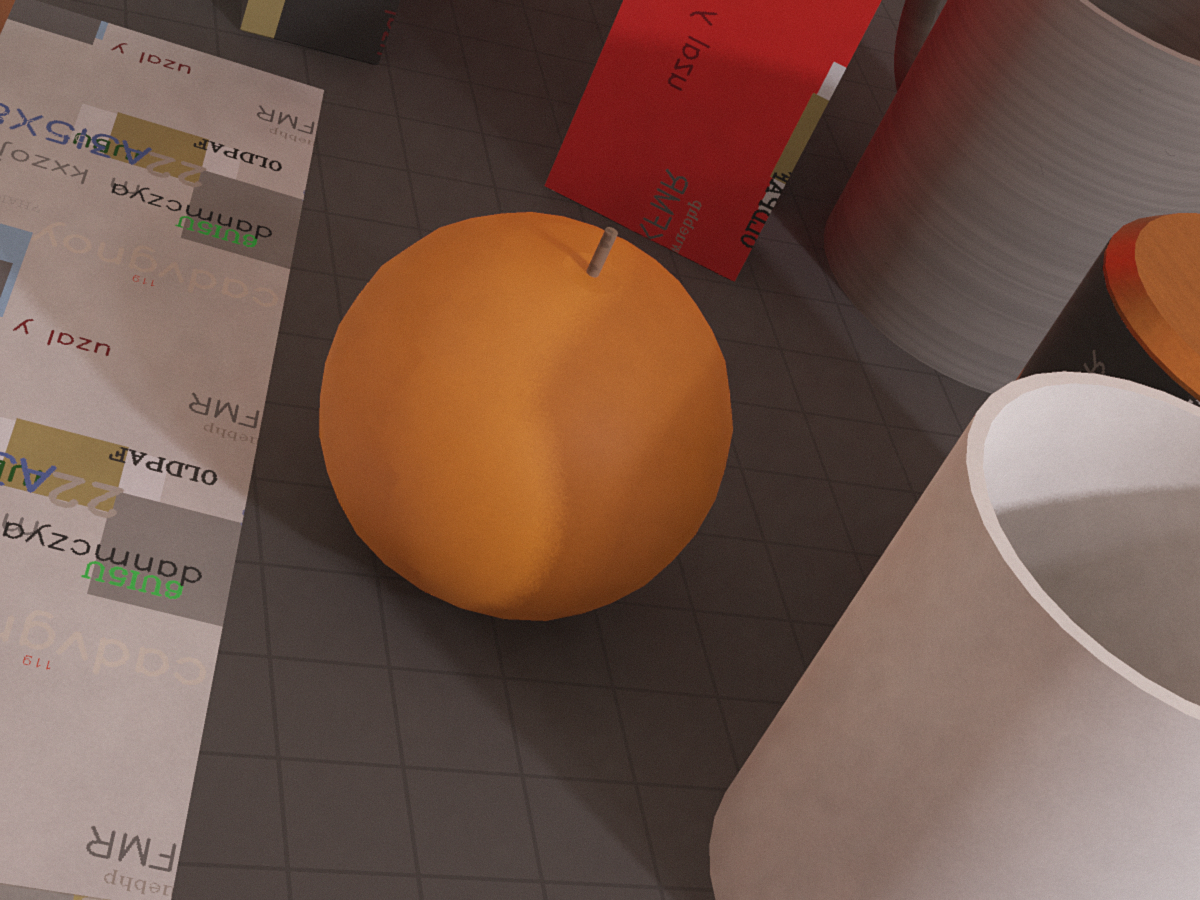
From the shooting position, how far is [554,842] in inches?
14.57

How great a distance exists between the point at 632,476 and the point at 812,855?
75 millimetres

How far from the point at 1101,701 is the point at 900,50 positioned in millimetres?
330

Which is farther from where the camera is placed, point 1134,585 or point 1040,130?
point 1040,130

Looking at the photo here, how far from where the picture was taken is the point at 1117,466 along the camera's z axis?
0.36 m

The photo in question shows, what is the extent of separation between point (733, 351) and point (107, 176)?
0.16 m

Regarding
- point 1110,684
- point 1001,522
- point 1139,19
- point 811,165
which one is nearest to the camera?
point 1110,684

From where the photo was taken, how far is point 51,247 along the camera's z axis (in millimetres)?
439

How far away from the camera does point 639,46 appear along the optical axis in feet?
1.63

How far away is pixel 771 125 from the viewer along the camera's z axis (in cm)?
49.8

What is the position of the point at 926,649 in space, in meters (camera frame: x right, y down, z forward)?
(0.053, 0.032, 0.318)

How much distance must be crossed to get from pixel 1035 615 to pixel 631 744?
119 mm

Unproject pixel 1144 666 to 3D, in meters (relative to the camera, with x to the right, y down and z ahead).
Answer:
(0.105, 0.042, 0.381)

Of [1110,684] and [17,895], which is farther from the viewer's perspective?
[1110,684]

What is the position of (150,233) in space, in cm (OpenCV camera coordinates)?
(-10.4, -5.0, 45.5)

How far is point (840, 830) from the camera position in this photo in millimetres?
339

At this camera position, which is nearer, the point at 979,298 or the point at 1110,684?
the point at 1110,684

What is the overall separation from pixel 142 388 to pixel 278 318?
1.71 inches

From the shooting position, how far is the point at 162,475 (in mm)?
401

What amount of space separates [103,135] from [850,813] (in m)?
0.25

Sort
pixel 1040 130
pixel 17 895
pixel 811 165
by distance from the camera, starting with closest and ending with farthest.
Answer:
pixel 17 895 → pixel 1040 130 → pixel 811 165

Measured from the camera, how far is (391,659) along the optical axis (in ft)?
1.27

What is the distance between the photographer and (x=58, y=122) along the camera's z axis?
472 millimetres
